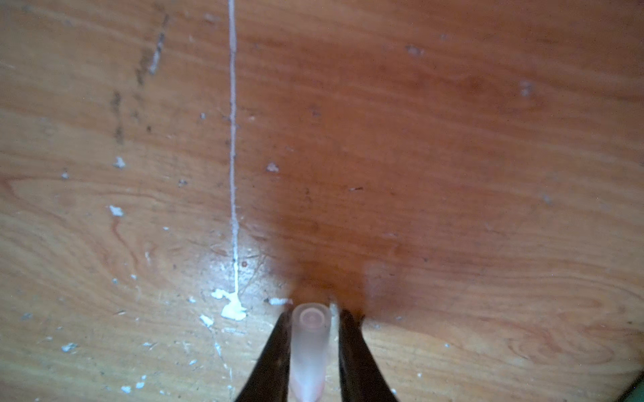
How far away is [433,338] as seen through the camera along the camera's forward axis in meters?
0.097

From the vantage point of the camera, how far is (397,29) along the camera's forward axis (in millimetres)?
67

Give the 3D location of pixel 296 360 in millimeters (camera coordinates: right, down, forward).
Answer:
(-7, 59, 86)

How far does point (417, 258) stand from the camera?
0.286ft

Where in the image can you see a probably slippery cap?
(310, 344)

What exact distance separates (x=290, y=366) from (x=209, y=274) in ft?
0.155

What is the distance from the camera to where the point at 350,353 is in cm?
7.0

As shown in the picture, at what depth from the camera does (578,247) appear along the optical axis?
8.4 centimetres

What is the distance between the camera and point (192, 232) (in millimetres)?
87

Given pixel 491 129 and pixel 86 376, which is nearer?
pixel 491 129

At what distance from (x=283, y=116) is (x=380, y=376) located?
7.8 cm

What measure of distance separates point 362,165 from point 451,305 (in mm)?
67

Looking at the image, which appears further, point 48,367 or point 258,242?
point 48,367

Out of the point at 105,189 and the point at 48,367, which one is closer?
the point at 105,189

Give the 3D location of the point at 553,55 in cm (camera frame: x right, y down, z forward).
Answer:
(7.2, -3.9, 6.7)

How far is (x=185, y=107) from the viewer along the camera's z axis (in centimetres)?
7.5

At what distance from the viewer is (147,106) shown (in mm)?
75

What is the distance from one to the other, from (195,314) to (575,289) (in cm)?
15.5
